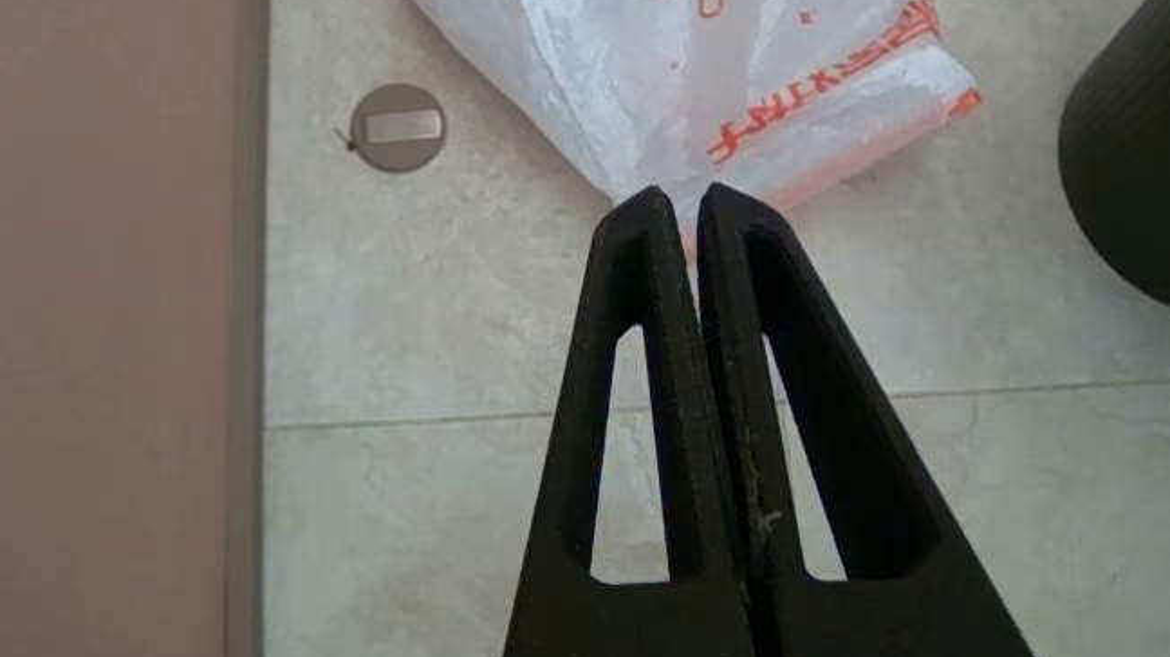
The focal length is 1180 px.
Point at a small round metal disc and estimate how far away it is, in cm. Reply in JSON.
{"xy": [394, 121], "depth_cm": 73.0}
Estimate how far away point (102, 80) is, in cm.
49.2
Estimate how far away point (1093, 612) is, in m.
0.667
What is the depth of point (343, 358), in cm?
67.7
